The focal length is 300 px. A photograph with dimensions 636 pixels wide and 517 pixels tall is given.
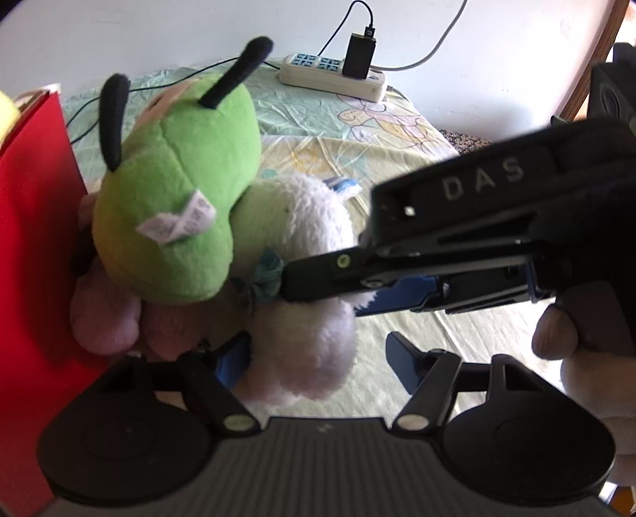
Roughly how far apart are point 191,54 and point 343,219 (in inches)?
19.26

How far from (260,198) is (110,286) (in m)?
0.082

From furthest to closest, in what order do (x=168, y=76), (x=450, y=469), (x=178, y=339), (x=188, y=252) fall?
(x=168, y=76)
(x=178, y=339)
(x=188, y=252)
(x=450, y=469)

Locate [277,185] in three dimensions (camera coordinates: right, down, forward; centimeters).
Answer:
(-2.4, -3.7, 13.6)

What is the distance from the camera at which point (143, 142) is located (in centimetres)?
8.0

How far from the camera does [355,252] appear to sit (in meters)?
0.101

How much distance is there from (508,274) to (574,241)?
0.154 ft

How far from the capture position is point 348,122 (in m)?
0.341

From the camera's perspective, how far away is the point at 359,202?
0.253 m

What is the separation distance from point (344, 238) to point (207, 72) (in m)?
0.436

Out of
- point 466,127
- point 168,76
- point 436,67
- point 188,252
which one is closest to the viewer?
point 188,252

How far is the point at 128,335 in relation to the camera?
0.112 meters

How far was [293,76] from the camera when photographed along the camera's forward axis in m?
0.373

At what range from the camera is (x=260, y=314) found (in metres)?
0.124

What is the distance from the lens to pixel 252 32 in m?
0.393

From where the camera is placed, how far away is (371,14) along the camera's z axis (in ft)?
0.961

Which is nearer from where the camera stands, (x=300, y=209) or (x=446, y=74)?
(x=300, y=209)

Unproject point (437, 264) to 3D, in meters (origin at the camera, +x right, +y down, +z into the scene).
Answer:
(0.031, 0.000, 0.081)

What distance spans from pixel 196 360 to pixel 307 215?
0.253 feet

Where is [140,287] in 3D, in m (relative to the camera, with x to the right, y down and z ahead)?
(-0.059, 0.007, 0.080)

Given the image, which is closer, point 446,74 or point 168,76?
point 168,76

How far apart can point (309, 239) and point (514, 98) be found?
3.232 ft

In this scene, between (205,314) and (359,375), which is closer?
(205,314)
